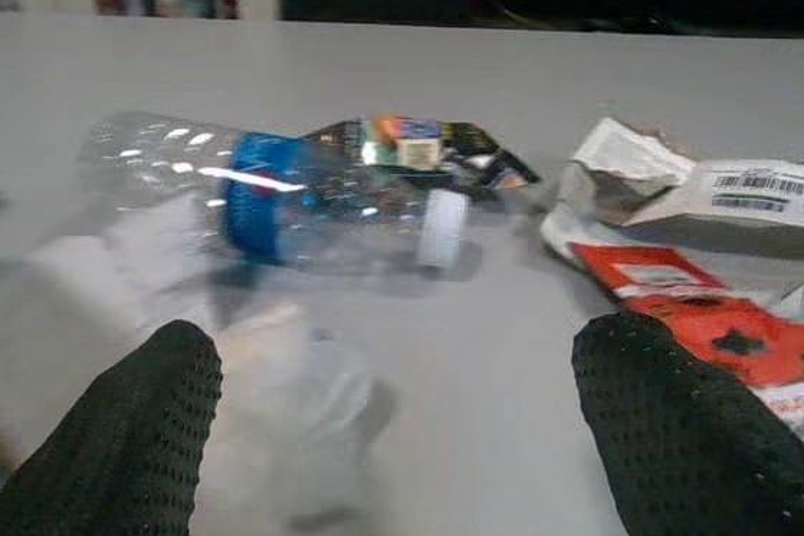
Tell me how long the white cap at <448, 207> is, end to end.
approximately 2.9 cm
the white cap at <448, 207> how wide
approximately 1.5 cm
